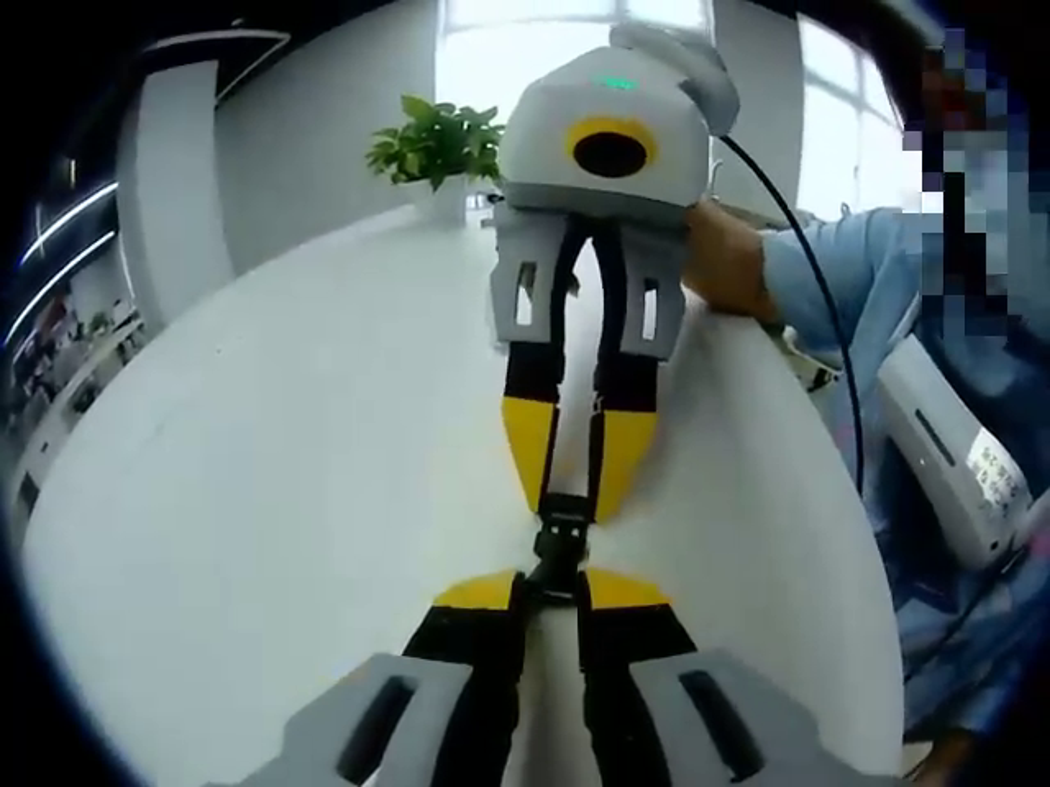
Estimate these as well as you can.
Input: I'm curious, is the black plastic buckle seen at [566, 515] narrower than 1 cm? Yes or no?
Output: no
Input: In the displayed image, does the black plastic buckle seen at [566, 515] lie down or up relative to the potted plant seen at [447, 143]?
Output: down
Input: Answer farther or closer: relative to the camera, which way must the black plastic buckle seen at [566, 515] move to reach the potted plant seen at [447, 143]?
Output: farther
